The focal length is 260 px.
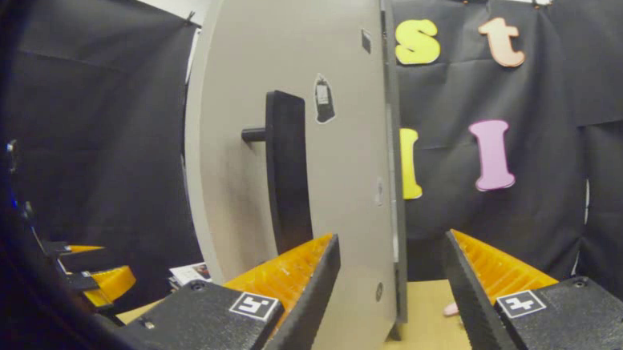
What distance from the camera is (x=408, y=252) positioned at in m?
1.019

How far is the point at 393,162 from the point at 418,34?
850 millimetres

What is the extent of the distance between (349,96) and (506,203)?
36.85 inches

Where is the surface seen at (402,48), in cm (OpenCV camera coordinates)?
(36.5, -61.7, 92.7)

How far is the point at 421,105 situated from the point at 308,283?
1.009 meters

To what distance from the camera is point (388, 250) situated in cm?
44.5

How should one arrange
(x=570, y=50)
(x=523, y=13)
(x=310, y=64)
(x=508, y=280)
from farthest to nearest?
1. (x=523, y=13)
2. (x=570, y=50)
3. (x=310, y=64)
4. (x=508, y=280)

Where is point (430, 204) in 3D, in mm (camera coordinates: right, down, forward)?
(471, 149, 954)

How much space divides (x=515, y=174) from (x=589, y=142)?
405 mm

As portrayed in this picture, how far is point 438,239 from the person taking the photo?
3.147 feet

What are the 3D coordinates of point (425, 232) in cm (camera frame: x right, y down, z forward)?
(45.6, 28.9, 97.8)

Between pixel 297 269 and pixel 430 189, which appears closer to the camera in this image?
pixel 297 269

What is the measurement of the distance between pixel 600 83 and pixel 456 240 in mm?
1123

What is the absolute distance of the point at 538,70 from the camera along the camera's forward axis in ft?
2.219

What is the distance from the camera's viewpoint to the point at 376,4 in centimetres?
40.7

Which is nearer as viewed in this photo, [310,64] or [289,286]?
[289,286]

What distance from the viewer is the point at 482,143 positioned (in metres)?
0.836

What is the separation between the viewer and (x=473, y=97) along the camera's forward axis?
0.837 meters

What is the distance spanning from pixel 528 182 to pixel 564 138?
0.931 ft

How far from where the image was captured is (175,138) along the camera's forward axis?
1148 millimetres

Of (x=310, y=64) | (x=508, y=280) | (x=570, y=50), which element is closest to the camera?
(x=508, y=280)

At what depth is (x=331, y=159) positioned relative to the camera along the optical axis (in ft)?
0.891

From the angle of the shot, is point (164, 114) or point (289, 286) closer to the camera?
point (289, 286)
